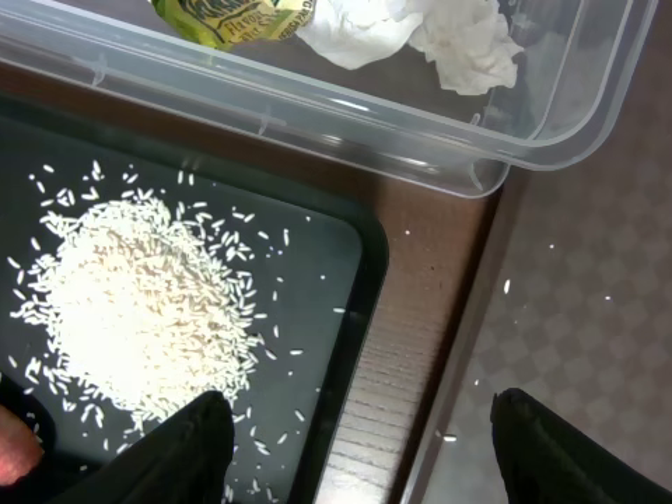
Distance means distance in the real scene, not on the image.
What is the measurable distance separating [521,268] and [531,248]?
11 millimetres

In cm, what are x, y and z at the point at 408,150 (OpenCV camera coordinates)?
(3.6, -5.0, 22.4)

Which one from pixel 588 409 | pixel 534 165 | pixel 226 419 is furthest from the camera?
pixel 588 409

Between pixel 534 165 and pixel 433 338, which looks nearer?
pixel 534 165

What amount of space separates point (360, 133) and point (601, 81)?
12.0 cm

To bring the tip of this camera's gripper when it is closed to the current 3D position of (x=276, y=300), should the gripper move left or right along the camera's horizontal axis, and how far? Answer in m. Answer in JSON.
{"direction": "left", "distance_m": 0.034}

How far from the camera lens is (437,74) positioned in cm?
21.8

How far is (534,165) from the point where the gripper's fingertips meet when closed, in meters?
0.085

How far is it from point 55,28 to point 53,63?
8.2 cm

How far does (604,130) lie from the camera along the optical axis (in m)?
0.123

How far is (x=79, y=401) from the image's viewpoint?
0.239 metres

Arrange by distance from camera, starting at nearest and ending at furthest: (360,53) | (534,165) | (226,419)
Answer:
(226,419)
(534,165)
(360,53)

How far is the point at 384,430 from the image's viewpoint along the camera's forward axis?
0.777 feet

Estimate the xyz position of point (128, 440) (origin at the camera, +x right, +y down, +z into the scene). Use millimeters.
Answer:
(-108, 98, 239)

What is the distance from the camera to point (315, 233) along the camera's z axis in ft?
0.754

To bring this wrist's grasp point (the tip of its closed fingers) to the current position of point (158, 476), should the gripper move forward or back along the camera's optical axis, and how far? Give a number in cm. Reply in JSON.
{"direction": "back", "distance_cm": 3.0}

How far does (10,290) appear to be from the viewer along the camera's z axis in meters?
0.237

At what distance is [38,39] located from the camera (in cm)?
22.6

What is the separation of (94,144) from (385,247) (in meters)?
0.154

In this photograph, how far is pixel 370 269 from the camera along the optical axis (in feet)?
0.754

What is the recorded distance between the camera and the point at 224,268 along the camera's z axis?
0.232 m

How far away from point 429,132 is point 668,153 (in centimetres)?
17.2

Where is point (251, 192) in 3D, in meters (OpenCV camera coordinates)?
(-0.042, -0.030, 0.230)

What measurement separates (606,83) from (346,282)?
0.143m

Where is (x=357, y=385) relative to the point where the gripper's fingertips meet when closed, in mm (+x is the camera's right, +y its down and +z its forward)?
(8, 36, 141)

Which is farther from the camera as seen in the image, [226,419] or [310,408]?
[310,408]

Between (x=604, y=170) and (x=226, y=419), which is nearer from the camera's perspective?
(x=226, y=419)
